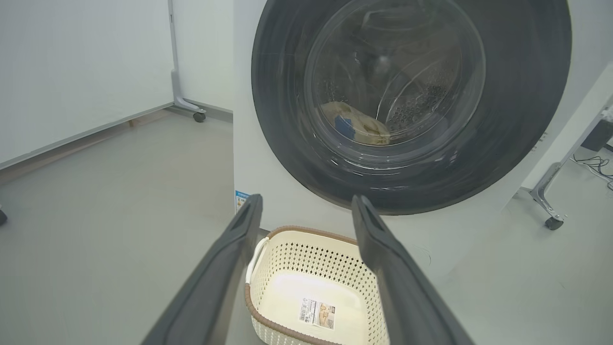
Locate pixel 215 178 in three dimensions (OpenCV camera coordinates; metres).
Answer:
(-0.348, 0.042, 0.899)

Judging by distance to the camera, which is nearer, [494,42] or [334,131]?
[494,42]

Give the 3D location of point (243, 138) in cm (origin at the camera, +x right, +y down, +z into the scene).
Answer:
(-14.5, -6.6, 54.3)

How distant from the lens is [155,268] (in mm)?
568

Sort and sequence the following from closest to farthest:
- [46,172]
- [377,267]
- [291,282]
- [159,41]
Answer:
1. [377,267]
2. [291,282]
3. [46,172]
4. [159,41]

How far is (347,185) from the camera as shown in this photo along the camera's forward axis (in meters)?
0.48

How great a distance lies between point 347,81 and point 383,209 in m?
0.27

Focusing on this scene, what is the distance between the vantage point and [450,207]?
0.48 m

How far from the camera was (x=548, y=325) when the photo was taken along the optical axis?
1.887 ft

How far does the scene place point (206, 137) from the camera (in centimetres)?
116.7

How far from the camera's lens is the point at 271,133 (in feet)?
1.55

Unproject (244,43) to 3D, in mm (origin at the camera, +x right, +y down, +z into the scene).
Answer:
(-112, -228, 426)

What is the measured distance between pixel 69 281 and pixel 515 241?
1362 mm

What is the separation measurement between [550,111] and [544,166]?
3.213 feet

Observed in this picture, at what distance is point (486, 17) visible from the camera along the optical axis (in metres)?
0.31

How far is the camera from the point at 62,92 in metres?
0.79

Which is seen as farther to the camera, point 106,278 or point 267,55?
point 106,278

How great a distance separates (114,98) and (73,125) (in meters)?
0.19

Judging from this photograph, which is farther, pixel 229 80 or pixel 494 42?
pixel 229 80

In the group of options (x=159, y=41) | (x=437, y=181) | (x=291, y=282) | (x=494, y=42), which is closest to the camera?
(x=494, y=42)

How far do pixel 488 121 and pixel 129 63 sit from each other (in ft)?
4.24

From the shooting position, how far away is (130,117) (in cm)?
108.6

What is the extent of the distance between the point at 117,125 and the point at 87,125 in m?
0.24
